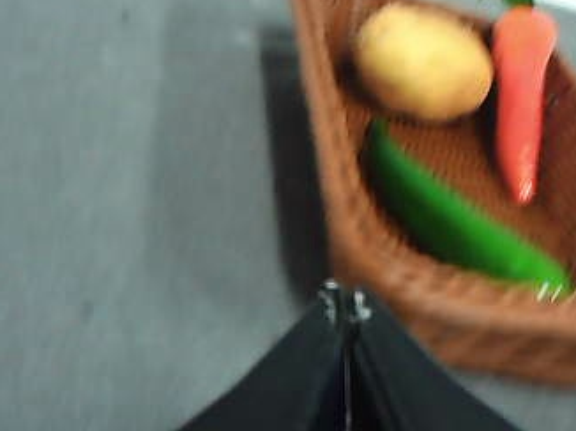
Q1. Starting a slow downward pan at the top of the picture, which would a viewer see before the other: the carrot or the pepper at <433, 212>?
A1. the carrot

Q2. After trading the spots of the pepper at <433, 212> and the carrot, which way would the carrot have moved in the picture, left or right?
A2. left

Q3. Viewed upside down, would the carrot look higher in the photo than the pepper at <433, 212>?
A3. no

Q4. After rotating the image 180 degrees, is the pepper at <433, 212> on the left or right of the carrot?
A4. right

